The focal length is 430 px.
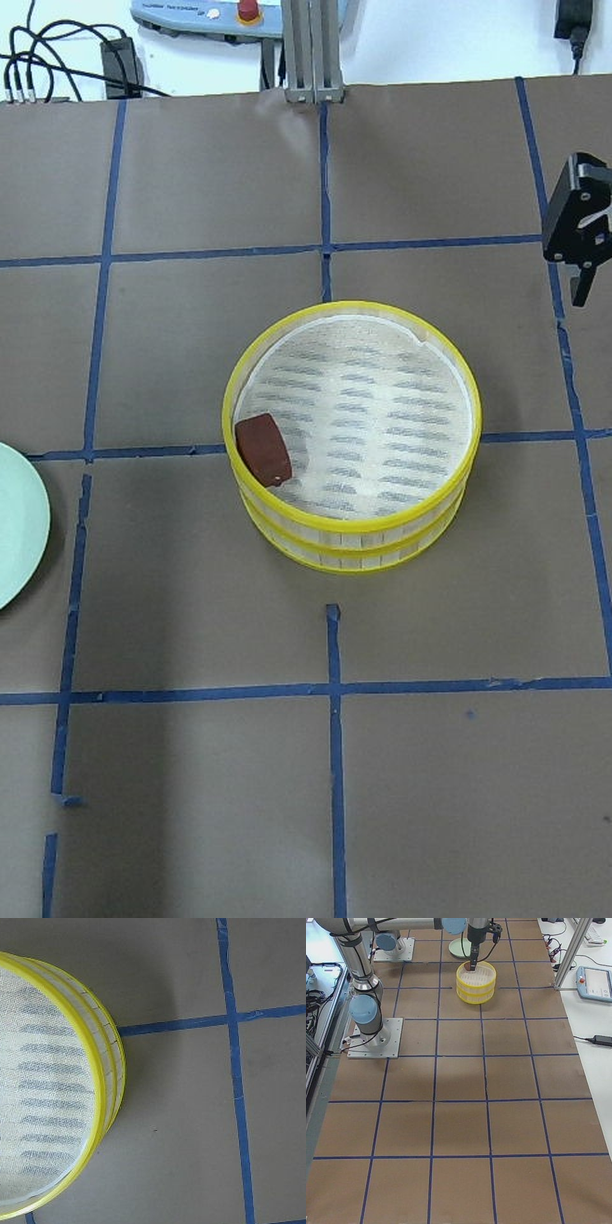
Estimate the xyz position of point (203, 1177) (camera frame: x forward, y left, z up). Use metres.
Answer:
(0.471, -0.055, -0.117)

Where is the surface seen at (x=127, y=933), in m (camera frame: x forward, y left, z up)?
(0.436, 0.024, 0.135)

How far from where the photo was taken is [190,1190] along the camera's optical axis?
0.475 meters

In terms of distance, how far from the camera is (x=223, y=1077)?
0.451 m

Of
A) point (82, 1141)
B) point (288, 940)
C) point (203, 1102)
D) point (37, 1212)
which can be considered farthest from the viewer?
point (37, 1212)

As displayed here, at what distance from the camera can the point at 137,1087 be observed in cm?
46.1

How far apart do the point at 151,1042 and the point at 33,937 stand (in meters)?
0.153

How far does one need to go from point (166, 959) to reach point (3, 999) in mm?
160

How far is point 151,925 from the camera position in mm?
432

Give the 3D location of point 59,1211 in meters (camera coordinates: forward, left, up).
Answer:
(0.493, 0.105, -0.158)

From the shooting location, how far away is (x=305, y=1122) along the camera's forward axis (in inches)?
17.74

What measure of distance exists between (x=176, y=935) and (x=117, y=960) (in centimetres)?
6.3

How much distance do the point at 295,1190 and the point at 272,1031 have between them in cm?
17.9

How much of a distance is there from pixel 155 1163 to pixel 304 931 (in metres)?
0.286

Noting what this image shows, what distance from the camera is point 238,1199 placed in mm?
472

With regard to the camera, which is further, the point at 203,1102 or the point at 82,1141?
the point at 203,1102

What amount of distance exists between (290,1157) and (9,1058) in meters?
0.300

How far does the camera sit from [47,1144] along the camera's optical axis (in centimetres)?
38.4

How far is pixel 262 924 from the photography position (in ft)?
1.382

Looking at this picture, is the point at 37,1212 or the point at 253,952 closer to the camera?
the point at 253,952

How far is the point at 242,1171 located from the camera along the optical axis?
0.467m

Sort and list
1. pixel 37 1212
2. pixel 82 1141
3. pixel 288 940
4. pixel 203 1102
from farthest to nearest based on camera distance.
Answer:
pixel 37 1212, pixel 203 1102, pixel 288 940, pixel 82 1141

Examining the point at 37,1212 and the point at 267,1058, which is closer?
the point at 267,1058
